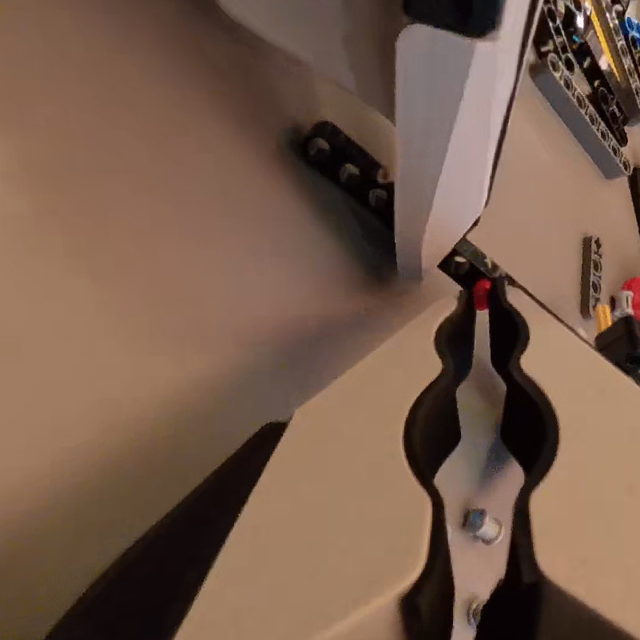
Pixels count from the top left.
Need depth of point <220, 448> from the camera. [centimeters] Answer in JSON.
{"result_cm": 12.8}
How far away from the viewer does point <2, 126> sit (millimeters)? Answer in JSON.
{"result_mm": 119}
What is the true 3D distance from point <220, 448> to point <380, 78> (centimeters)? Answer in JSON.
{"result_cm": 7.4}
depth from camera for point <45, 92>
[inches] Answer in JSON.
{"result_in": 4.9}
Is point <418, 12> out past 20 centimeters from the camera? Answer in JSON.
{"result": false}
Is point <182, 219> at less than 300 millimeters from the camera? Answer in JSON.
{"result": true}
